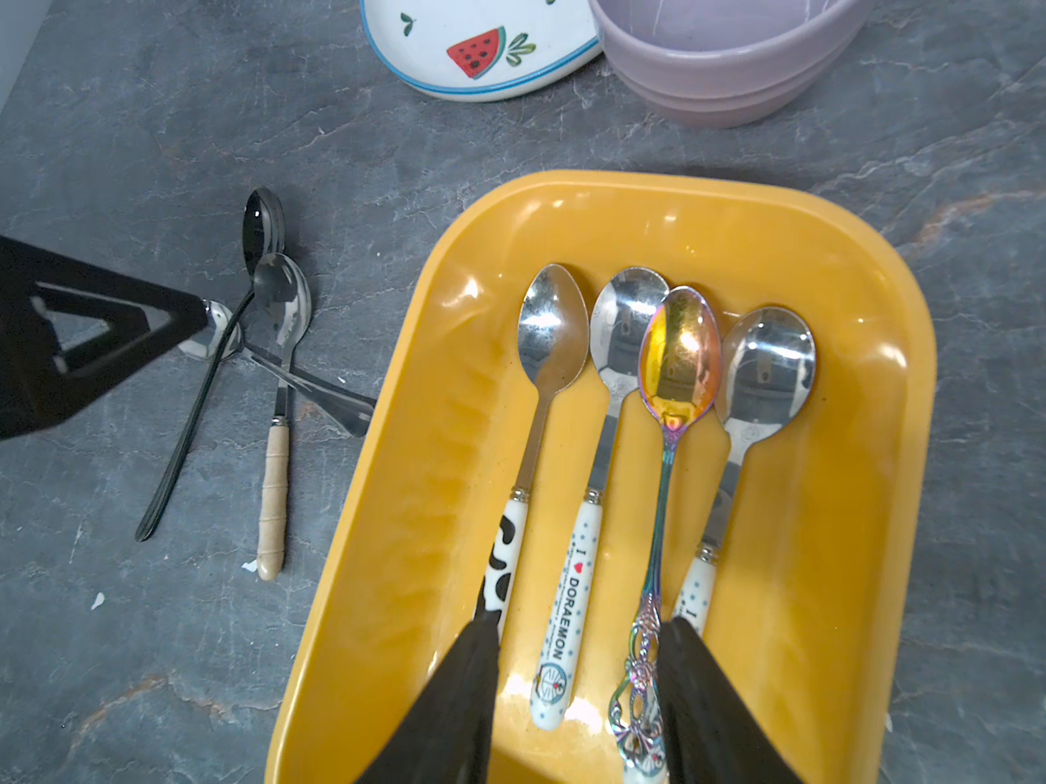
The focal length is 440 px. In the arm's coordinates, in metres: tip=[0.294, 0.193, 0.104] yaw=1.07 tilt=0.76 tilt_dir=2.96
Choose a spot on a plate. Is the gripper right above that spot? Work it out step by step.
Plate: at (469, 50)
Going straight down, the gripper lands at: (639, 583)
Gap right in the image ≈ -0.094 m
Gap up in the image ≈ 0.272 m
Image right, in the arm's axes = (cos(yaw), sin(yaw)) = (cos(1.07), sin(1.07)) = (0.480, 0.877)
Image up, in the arm's axes = (-sin(yaw), cos(yaw)) = (-0.877, 0.480)
Move = gap right * image right + gap up * image up = -0.094 * (0.480, 0.877) + 0.272 * (-0.877, 0.480) = (-0.284, 0.048) m
Goal = tip + move = (0.294, 0.193) + (-0.284, 0.048) = (0.010, 0.241) m
Length of the move = sqrt((-0.284)^2 + 0.048^2) = 0.288 m
Lined up (within 0.02 m)? 0.288 >= 0.02, so no
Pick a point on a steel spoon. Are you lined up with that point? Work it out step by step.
Steel spoon: at (635, 292)
Going straight down, the gripper lands at: (639, 583)
Gap right in the image ≈ 0.003 m
Gap up in the image ≈ 0.110 m
Image right, in the arm's axes = (cos(yaw), sin(yaw)) = (cos(1.07), sin(1.07)) = (0.480, 0.877)
Image up, in the arm's axes = (-sin(yaw), cos(yaw)) = (-0.877, 0.480)
Move = gap right * image right + gap up * image up = 0.003 * (0.480, 0.877) + 0.110 * (-0.877, 0.480) = (-0.095, 0.055) m
Goal = tip + move = (0.294, 0.193) + (-0.095, 0.055) = (0.199, 0.248) m
Length of the move = sqrt((-0.095)^2 + 0.055^2) = 0.110 m
Lined up (within 0.02 m)? 0.110 >= 0.02, so no
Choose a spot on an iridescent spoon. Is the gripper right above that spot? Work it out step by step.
Iridescent spoon: at (682, 336)
Going straight down, the gripper lands at: (639, 583)
Gap right in the image ≈ 0.022 m
Gap up in the image ≈ 0.089 m
Image right, in the arm's axes = (cos(yaw), sin(yaw)) = (cos(1.07), sin(1.07)) = (0.480, 0.877)
Image up, in the arm's axes = (-sin(yaw), cos(yaw)) = (-0.877, 0.480)
Move = gap right * image right + gap up * image up = 0.022 * (0.480, 0.877) + 0.089 * (-0.877, 0.480) = (-0.067, 0.062) m
Goal = tip + move = (0.294, 0.193) + (-0.067, 0.062) = (0.227, 0.255) m
Length of the move = sqrt((-0.067)^2 + 0.062^2) = 0.091 m
Lined up (within 0.02 m)? 0.091 >= 0.02, so no
